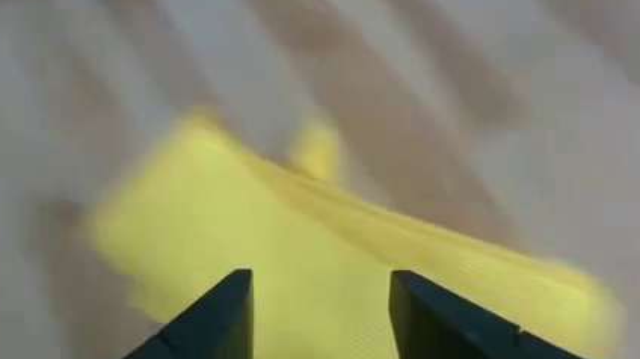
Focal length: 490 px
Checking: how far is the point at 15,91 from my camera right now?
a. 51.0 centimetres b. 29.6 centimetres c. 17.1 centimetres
b. 29.6 centimetres
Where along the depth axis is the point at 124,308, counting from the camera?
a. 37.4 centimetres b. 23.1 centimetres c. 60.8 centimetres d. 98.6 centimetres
b. 23.1 centimetres
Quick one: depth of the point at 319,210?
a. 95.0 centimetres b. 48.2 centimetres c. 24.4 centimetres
c. 24.4 centimetres
